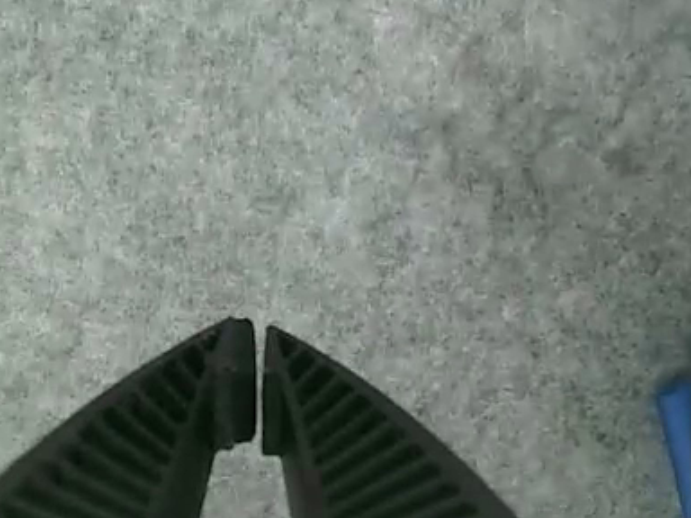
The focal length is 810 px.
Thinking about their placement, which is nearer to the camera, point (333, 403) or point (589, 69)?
point (333, 403)

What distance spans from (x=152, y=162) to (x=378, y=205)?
62 millimetres

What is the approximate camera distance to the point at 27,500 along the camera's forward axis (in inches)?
3.54

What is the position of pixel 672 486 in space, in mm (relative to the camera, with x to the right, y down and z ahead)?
(99, 69, 256)

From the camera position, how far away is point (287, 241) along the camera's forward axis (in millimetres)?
219

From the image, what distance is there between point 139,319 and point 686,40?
0.544ft

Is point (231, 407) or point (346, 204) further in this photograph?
point (346, 204)

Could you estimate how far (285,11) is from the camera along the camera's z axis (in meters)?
0.20

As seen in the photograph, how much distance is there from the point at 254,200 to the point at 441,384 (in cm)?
7.6

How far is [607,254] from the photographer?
233 millimetres

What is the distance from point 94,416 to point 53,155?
11.8 cm

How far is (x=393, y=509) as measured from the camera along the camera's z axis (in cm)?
9.4

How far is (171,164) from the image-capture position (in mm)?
210

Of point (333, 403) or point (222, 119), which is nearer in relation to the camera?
point (333, 403)

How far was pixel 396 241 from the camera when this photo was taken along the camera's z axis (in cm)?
22.4

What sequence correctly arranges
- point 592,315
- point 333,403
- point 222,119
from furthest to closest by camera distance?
1. point 592,315
2. point 222,119
3. point 333,403

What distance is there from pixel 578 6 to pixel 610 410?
0.383 ft

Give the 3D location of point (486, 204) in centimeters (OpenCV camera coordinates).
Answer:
(3.9, -1.5, 22.4)

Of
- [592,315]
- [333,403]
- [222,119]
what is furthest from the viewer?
[592,315]

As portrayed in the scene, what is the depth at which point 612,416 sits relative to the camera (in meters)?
0.25

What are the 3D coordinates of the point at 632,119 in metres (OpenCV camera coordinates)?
(0.078, -0.038, 0.224)

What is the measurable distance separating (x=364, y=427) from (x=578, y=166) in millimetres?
139

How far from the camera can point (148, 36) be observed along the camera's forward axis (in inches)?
7.90
